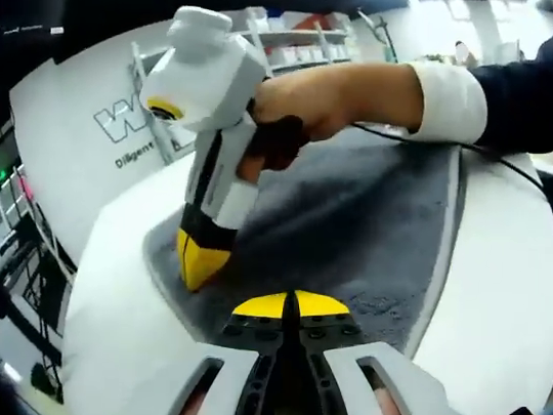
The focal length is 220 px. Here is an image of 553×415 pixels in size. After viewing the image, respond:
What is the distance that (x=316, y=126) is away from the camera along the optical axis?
0.167 metres

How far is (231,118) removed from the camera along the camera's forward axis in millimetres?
127

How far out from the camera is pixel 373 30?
4.692ft

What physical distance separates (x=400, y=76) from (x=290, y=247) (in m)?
0.186

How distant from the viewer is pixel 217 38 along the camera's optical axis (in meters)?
0.097

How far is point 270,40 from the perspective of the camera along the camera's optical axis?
2.612 meters

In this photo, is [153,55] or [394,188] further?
[153,55]

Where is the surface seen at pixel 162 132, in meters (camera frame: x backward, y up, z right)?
(-1.828, 0.712, -1.125)

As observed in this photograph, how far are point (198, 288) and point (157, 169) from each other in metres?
2.646

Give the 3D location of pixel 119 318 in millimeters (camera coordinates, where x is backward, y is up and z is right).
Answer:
(-155, -113, -159)

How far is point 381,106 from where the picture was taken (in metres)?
0.162

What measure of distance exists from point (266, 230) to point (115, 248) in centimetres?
31.6

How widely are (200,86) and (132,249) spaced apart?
0.285m

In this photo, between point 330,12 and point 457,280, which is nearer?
point 457,280

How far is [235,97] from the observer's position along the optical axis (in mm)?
119

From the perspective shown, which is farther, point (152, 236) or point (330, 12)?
point (330, 12)

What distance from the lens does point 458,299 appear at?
80 millimetres

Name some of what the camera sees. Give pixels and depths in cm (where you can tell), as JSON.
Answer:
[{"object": "grey towel", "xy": [365, 227], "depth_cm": 15.3}, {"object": "white bench", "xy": [498, 299]}]
